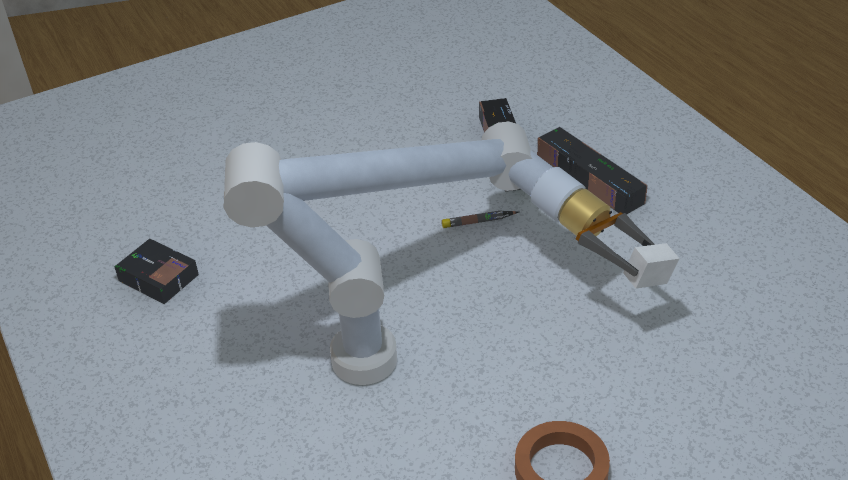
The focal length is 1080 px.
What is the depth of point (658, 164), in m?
1.703
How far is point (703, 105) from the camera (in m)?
3.303
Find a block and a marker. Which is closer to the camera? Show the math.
Block: pixel (652, 265), depth: about 133.1 cm
Marker: pixel (476, 218), depth: about 160.5 cm
Depths: 133.1 < 160.5
Closer: block
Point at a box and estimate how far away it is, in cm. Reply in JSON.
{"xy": [592, 170], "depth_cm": 163.7}
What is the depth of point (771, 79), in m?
3.394
